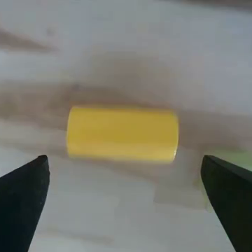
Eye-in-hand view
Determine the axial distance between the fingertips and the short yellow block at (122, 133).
1.9 cm
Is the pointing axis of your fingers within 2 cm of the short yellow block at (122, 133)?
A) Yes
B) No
A)
